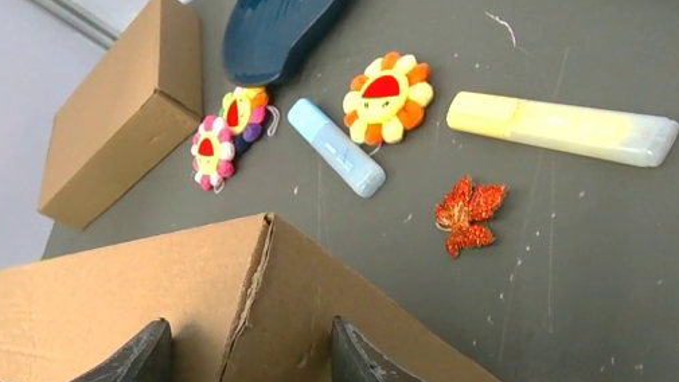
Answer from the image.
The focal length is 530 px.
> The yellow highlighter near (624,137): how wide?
That'd be about 0.023 m.
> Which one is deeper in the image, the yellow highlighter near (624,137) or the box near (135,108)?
I'd go with the box.
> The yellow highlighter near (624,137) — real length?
Maybe 0.115 m.
